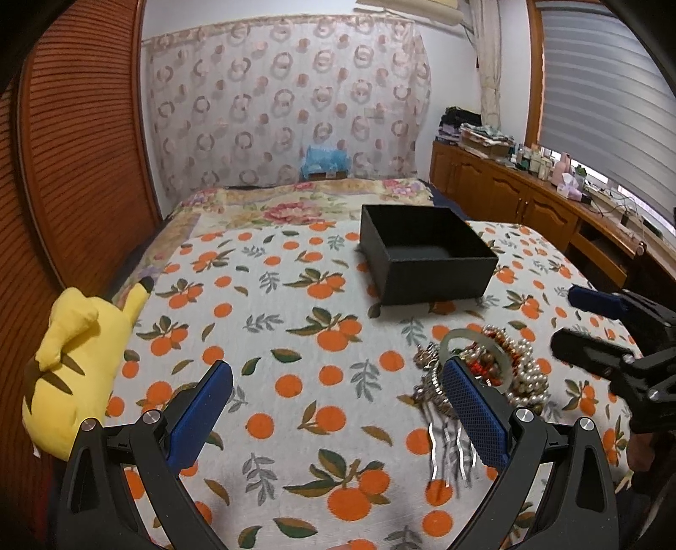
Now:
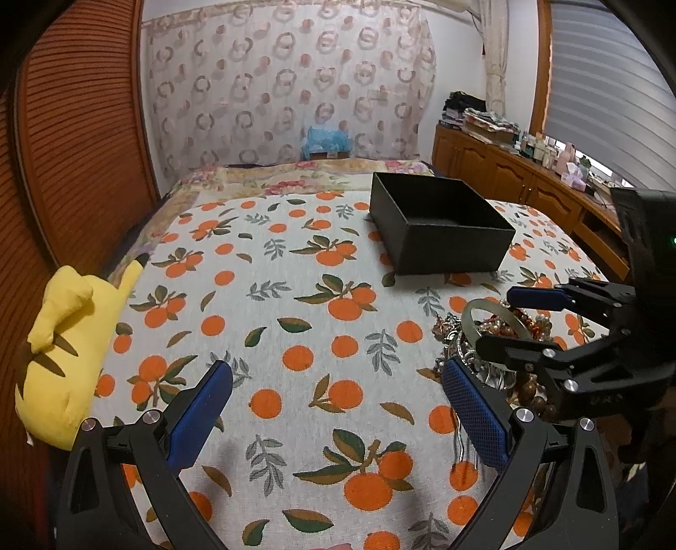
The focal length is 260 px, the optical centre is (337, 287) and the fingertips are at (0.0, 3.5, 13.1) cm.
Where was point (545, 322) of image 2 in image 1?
[526, 348]
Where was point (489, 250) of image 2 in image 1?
[473, 278]
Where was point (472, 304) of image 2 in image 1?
[453, 333]
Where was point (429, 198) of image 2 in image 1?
[415, 228]
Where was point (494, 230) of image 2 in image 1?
[477, 260]
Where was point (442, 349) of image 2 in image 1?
[421, 377]
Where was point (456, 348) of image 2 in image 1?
[432, 377]
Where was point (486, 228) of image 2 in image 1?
[468, 258]
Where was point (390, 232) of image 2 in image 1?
[377, 264]
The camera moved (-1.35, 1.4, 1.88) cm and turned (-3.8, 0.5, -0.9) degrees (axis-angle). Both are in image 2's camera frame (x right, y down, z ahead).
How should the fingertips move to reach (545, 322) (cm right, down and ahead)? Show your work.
Same point in image 1: (526, 348)
Lens distortion: too large to triangulate
Estimated depth ≈ 17.2 cm
Right of the camera ≈ 18.2 cm
Down from the camera ≈ 3.0 cm
From the fingertips = (right, down, depth) − fingertips = (18.2, 3.0, 17.2) − (0.0, 3.5, 13.1) = (18.2, -0.5, 4.1) cm
Between the fingers? no
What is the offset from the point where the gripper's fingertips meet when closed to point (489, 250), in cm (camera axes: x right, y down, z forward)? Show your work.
Same point in image 1: (473, 278)
Lens distortion: too large to triangulate
Estimated depth ≈ 23.0 cm
Right of the camera ≈ 15.5 cm
Down from the camera ≈ -3.8 cm
From the fingertips = (right, down, depth) − fingertips = (15.5, -3.8, 23.0) − (0.0, 3.5, 13.1) = (15.5, -7.3, 9.9) cm
Between the fingers? no
